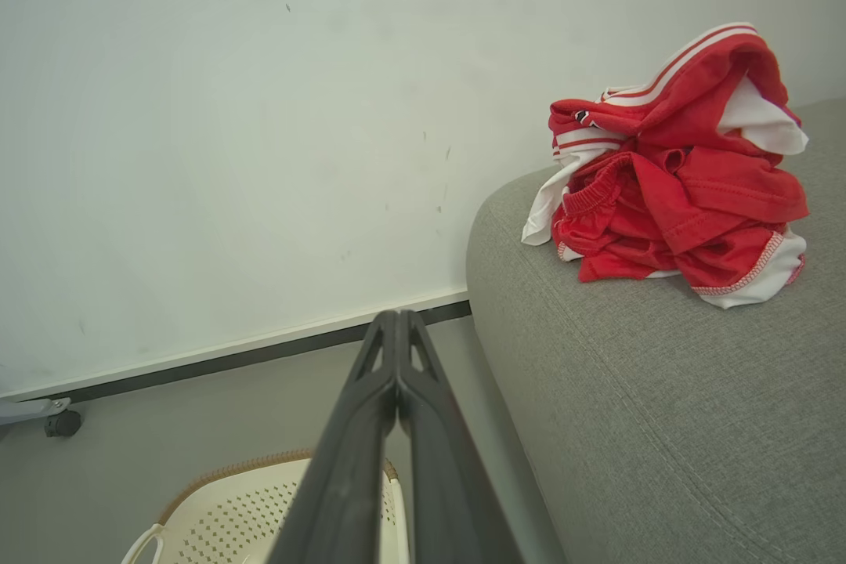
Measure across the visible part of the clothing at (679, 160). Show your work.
Actual span ≈ 15.8 cm
Opposite edges: (657, 278), (704, 33)
Span in pixels = √((704 - 657)² + (278 - 33)²) = 249 px
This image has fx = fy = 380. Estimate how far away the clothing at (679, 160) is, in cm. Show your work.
Distance = focal length × actual span / span in pixels = 380 × 15.8 / 249 = 24.1 cm
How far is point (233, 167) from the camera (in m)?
0.608
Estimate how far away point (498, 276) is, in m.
0.435
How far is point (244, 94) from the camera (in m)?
0.551
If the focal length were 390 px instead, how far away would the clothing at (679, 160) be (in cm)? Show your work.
Distance = focal length × actual span / span in pixels = 390 × 15.8 / 249 = 24.7 cm
